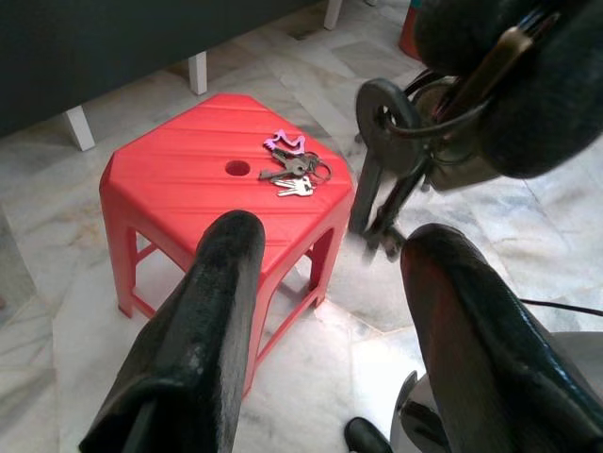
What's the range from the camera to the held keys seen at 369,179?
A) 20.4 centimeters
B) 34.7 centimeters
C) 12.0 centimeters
C) 12.0 centimeters
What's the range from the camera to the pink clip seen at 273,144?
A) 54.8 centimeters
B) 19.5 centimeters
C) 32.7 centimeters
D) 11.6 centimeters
A) 54.8 centimeters
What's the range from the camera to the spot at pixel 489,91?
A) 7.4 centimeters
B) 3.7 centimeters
A) 7.4 centimeters
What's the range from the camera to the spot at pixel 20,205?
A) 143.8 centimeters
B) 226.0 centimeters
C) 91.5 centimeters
C) 91.5 centimeters
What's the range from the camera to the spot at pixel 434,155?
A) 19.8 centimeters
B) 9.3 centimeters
B) 9.3 centimeters
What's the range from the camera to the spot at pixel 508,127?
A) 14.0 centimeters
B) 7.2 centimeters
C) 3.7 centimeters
B) 7.2 centimeters
